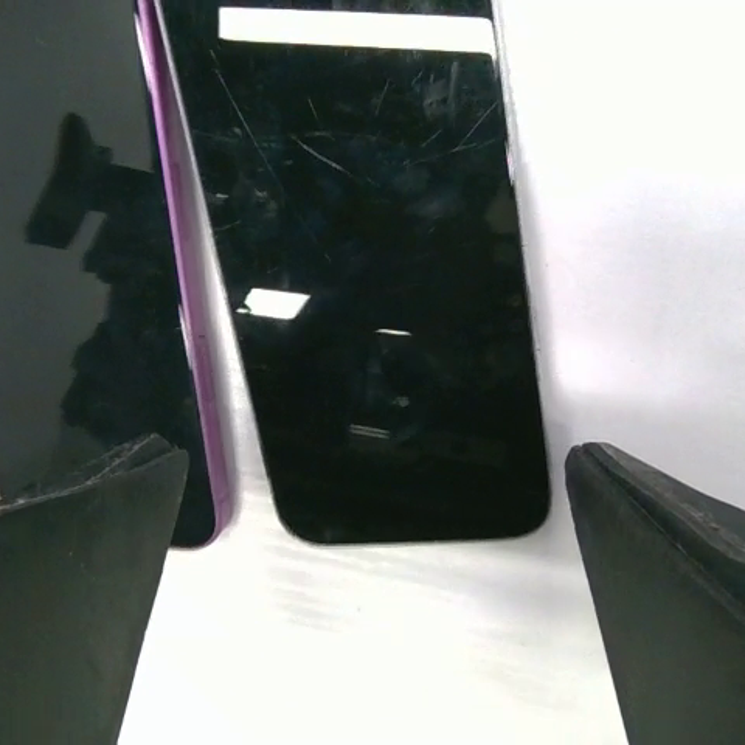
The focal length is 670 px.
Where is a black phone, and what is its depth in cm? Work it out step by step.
Position in the image: (343, 93)
Opposite edges: (225, 283), (520, 247)
Span in the image = sqrt((520 - 225)**2 + (283 - 247)**2) = 297 px
Physical span ~ 6.9 cm
Depth = focal length * physical span / span in the image = 670 * 6.9 / 297 = 15.6 cm
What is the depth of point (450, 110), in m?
0.139
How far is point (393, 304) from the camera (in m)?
0.154
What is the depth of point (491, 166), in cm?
14.1
